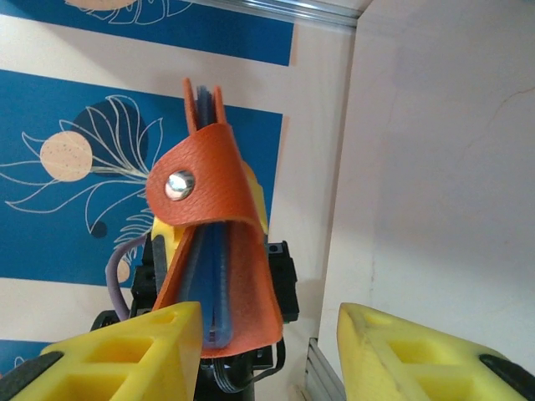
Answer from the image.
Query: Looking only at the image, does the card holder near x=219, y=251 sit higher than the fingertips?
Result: yes
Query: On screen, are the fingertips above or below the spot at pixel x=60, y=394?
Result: above
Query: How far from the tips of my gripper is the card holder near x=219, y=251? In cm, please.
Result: about 2.9cm
